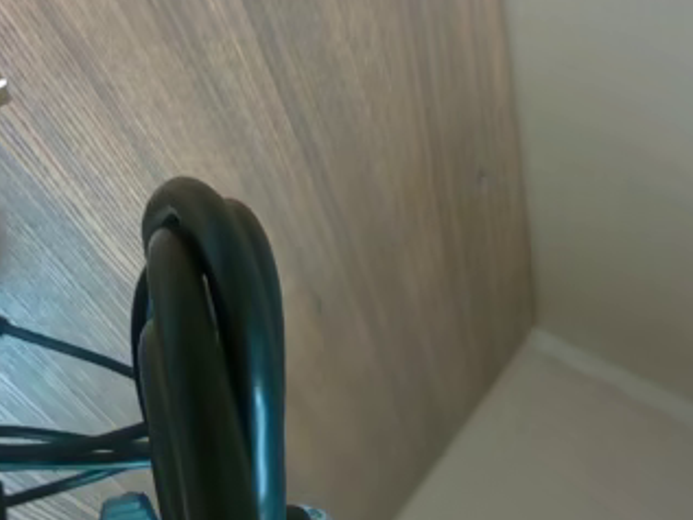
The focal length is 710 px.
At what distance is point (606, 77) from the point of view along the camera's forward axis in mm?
621

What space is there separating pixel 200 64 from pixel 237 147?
6.2 cm

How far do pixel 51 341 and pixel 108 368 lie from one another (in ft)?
0.162

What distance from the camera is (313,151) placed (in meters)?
0.499

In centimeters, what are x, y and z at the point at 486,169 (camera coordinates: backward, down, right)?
(-71.2, -8.7, 13.2)

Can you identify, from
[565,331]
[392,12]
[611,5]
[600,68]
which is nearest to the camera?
[392,12]

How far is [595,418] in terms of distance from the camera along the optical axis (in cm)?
93.0

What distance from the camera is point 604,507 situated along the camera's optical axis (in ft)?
2.837

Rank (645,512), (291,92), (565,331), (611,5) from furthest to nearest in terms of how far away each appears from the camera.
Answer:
(565,331) → (645,512) → (611,5) → (291,92)

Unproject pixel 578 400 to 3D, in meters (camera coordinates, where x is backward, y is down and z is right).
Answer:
(-0.949, 0.183, 0.294)

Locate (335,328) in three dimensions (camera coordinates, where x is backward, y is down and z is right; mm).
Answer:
(-611, 59, -11)

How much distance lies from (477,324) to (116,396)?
1.651 ft

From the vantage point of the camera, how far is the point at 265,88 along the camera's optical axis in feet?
1.444

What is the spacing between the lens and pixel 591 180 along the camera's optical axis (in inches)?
28.58

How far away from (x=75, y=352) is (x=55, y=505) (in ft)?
0.374

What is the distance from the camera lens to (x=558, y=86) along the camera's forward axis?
0.656m

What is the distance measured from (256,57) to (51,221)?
15.8cm

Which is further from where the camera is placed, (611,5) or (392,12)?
(611,5)

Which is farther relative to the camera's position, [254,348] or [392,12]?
[392,12]

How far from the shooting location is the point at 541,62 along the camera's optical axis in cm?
64.8

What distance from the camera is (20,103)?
0.319 m

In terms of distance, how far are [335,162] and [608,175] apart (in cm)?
31.3

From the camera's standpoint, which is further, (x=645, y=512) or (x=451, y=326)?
(x=645, y=512)
